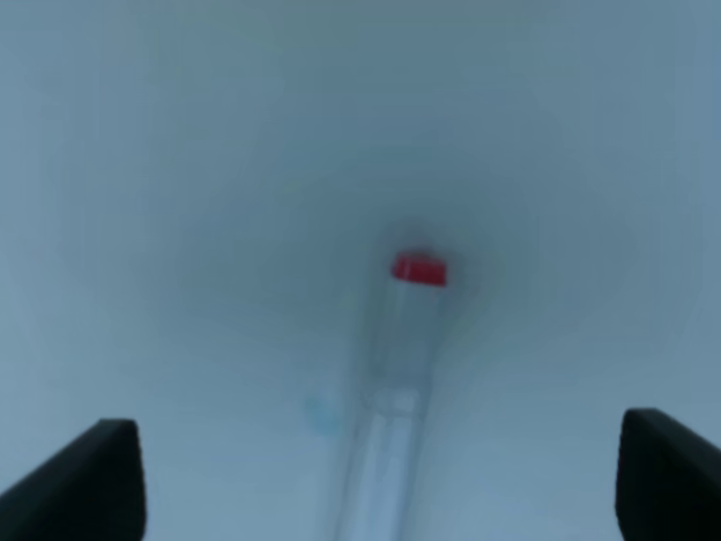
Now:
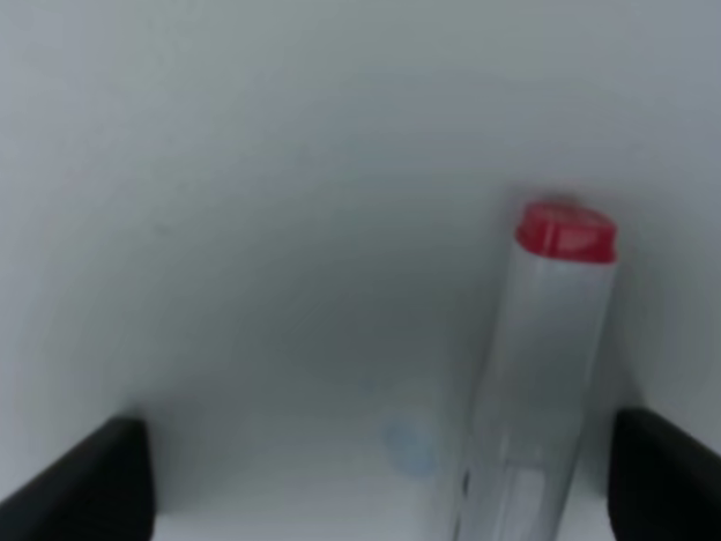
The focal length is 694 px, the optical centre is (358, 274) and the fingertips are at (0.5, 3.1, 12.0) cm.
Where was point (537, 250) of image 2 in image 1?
[401, 277]
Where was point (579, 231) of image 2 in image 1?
[425, 266]
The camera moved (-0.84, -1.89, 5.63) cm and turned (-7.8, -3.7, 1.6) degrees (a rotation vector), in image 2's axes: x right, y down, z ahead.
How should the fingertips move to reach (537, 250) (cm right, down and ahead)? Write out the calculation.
Match in image 1: (401, 277)
Lens distortion: small
Corrected for the turn = (401, 277) rotated by (7.8, 3.7, -1.6) degrees = (446, 180)
Shift in x = 446 - 537 = -91 px
Pixels from centre = 446 - 358 = 88 px
Depth = (focal length · move right - pixels from centre · move ahead) / shift = (694 · (-0.84) - 88 · 5.63) / (-91) = (-582.96 - 495.44) / (-91) = -1078.4 / (-91) = 11.9 cm
Right of the camera = (x - centre x) · depth / focal length = (537 - 358) · 11.9 / 694 = 3.1 cm
Down from the camera = (y - centre y) · depth / focal length = (250 - 274) · 11.9 / 694 = -0.4 cm
Offset = (right, down, depth) - fingertips = (3.1, -0.4, 11.9) - (0.5, 3.1, 12.0) = (2.6, -3.5, -0.1) cm
Would the fingertips close on that exact spot? no
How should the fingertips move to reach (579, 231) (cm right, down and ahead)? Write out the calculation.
Match in image 1: (425, 266)
Lens distortion: small
Corrected for the turn = (425, 266) rotated by (7.8, 3.7, -1.6) degrees = (470, 168)
Shift in x = 470 - 579 = -109 px
Pixels from centre = 470 - 358 = 112 px
Depth = (focal length · move right - pixels from centre · move ahead) / shift = (694 · (-0.84) - 112 · 5.63) / (-109) = (-582.96 - 630.56) / (-109) = -1213.52 / (-109) = 11.1 cm
Right of the camera = (x - centre x) · depth / focal length = (579 - 358) · 11.1 / 694 = 3.5 cm
Down from the camera = (y - centre y) · depth / focal length = (231 - 274) · 11.1 / 694 = -0.7 cm
Offset = (right, down, depth) - fingertips = (3.5, -0.7, 11.1) - (0.5, 3.1, 12.0) = (3.0, -3.8, -0.9) cm
Would the fingertips close on that exact spot? no
